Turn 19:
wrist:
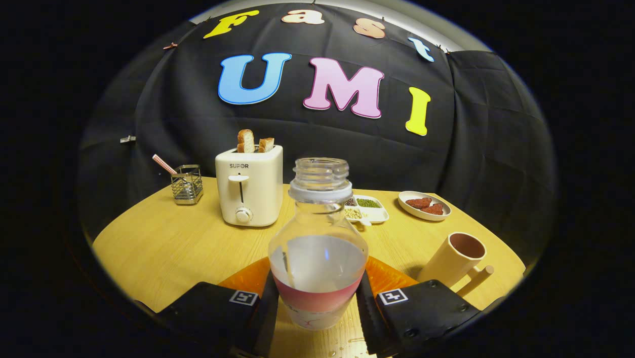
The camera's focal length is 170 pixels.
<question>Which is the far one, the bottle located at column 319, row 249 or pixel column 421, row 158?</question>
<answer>pixel column 421, row 158</answer>
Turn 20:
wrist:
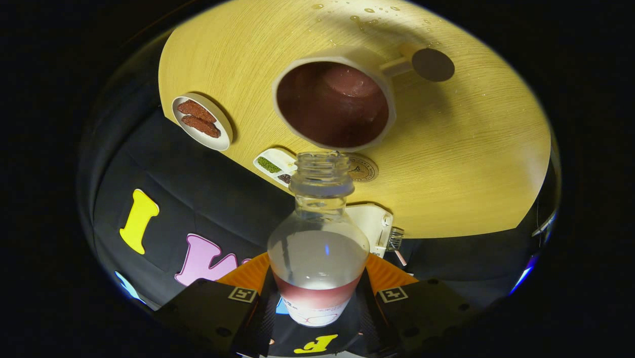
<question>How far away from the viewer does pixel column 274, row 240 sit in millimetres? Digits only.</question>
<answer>94</answer>
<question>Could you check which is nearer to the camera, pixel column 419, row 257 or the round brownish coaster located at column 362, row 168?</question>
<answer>round brownish coaster located at column 362, row 168</answer>
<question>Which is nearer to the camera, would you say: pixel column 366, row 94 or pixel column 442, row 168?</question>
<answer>pixel column 366, row 94</answer>
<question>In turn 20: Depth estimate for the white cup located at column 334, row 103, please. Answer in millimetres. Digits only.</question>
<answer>160</answer>
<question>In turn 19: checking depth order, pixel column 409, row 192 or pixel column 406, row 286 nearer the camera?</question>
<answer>pixel column 406, row 286</answer>
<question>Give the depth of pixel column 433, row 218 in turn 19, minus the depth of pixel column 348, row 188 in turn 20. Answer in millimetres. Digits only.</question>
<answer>293</answer>
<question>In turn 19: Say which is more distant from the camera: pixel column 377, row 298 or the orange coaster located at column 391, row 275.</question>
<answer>orange coaster located at column 391, row 275</answer>
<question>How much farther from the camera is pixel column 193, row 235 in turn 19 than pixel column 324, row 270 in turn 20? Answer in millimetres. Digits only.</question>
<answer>157</answer>
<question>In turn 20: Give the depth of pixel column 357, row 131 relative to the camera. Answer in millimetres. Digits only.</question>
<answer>142</answer>
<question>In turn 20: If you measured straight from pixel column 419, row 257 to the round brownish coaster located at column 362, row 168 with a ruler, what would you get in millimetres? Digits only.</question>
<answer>943</answer>
